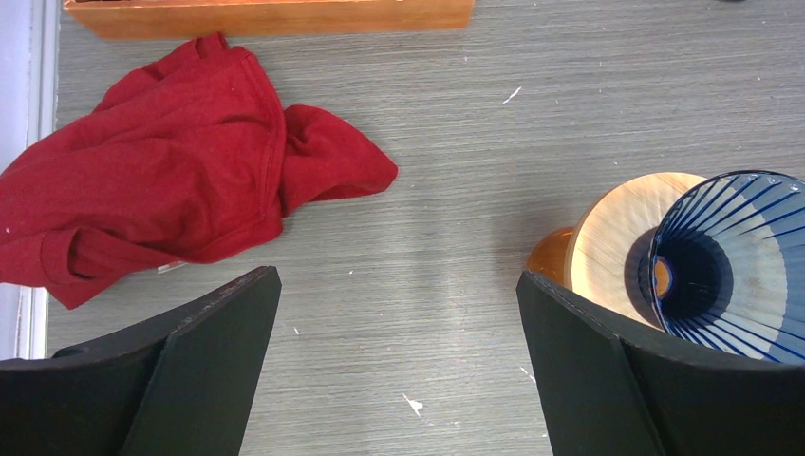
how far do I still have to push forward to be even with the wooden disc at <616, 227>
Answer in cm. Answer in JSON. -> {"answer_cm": 6.5}
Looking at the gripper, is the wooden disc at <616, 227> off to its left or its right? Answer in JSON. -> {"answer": "right"}
